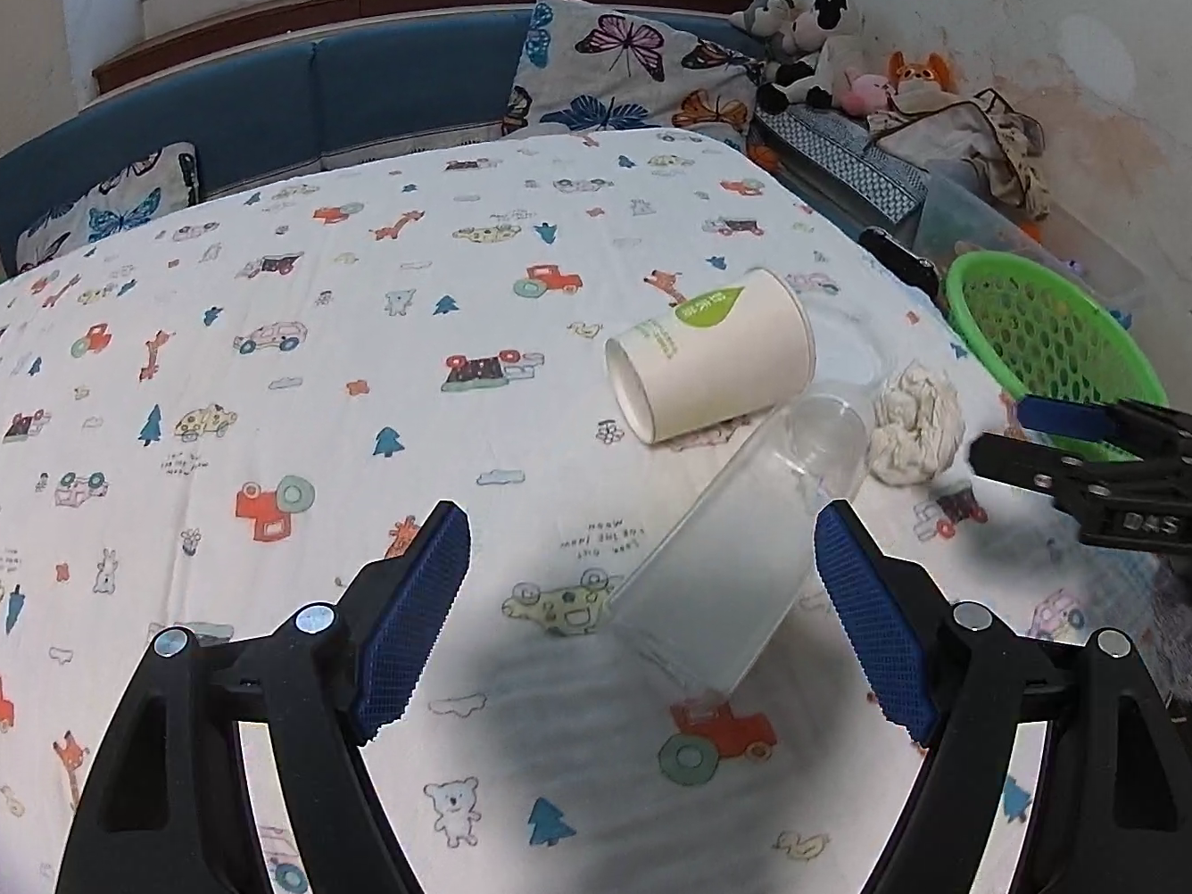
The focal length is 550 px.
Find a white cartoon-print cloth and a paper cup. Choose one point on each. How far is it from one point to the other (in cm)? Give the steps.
White cartoon-print cloth: at (191, 420), depth ~ 23.7 cm
Paper cup: at (731, 351), depth ~ 24.1 cm
Difference in the image plane ~ 30.0 cm
Depth difference = 24.1 - 23.7 = 0.4 cm
Total distance = sqrt(difference in the image plane**2 + depth difference**2) = sqrt(30.0**2 + 0.4**2) = 30.0 cm
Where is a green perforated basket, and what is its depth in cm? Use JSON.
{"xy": [1043, 340], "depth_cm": 48.3}
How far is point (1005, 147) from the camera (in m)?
0.841
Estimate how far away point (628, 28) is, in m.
1.077
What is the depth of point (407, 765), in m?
0.146
